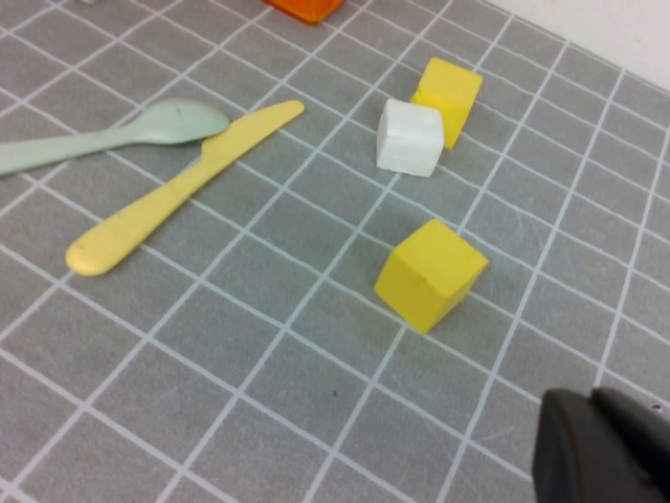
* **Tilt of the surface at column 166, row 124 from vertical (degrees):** 75
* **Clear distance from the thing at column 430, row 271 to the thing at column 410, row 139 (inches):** 3
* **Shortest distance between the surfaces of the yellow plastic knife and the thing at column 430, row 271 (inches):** 4
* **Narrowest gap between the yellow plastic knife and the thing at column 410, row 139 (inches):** 2
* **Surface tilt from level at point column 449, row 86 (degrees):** 4
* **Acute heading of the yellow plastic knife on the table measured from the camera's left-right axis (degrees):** 58
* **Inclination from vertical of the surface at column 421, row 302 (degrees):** 1
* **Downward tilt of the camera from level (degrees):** 51
